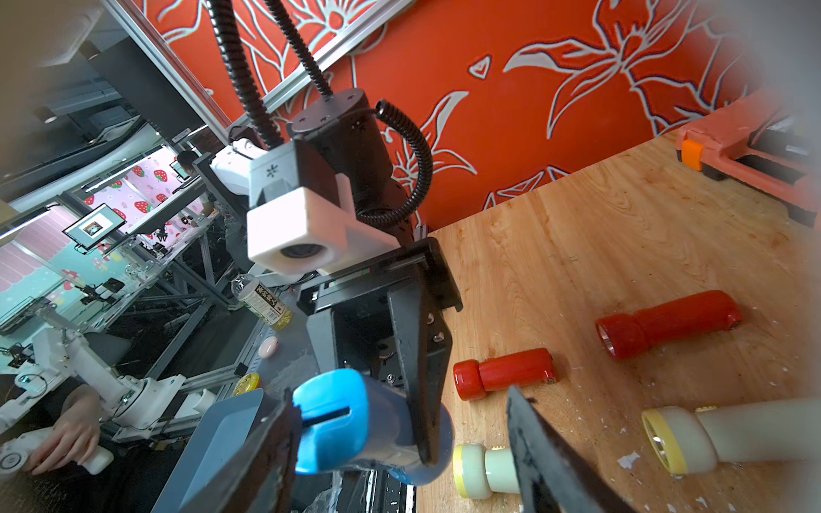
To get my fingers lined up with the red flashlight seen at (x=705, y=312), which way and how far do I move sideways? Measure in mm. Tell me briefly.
It comes to 315mm to the right.
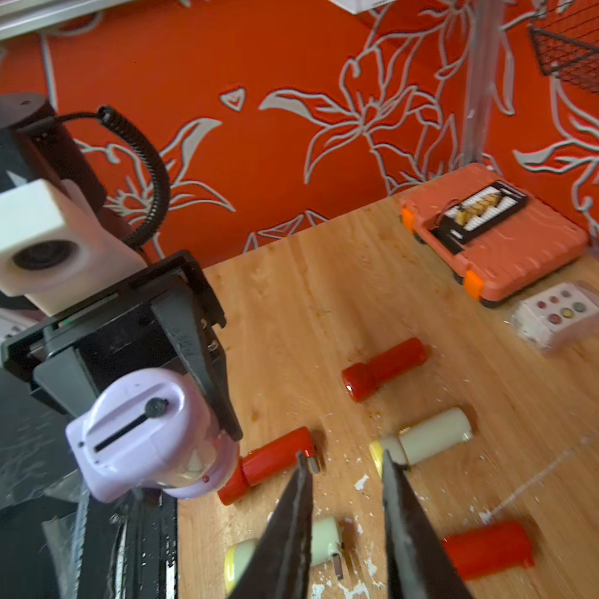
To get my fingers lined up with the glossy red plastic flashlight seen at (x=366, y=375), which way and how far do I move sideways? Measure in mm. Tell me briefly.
It comes to 27mm to the right.
